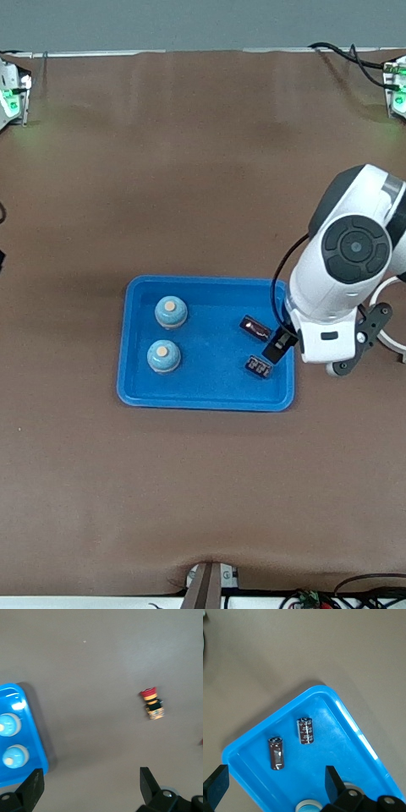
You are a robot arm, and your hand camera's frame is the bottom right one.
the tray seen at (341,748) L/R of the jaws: right
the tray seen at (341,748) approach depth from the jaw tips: 6.9 in
